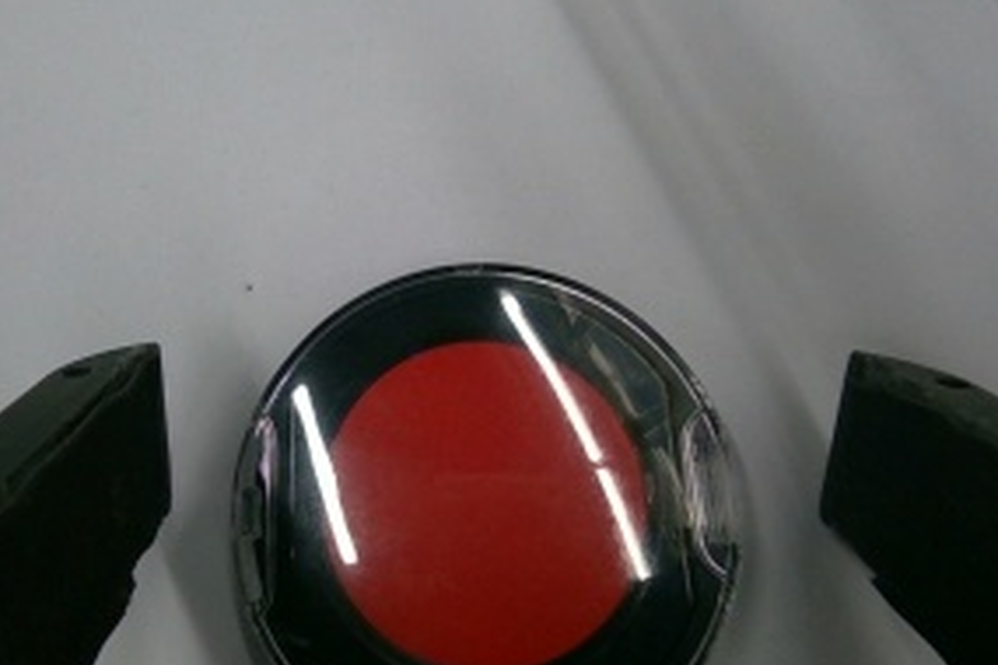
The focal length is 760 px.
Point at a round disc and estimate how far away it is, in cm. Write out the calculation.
Pixel: (484, 509)
Endpoints: (236, 502), (726, 502)
Size in the image = 726 − 236 = 490 px
True size ≈ 6.0 cm
Distance from the camera = focal length × true size / size in the image = 760 × 6.0 / 490 = 9.3 cm
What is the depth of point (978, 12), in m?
0.118
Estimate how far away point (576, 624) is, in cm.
8.9
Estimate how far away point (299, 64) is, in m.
0.121
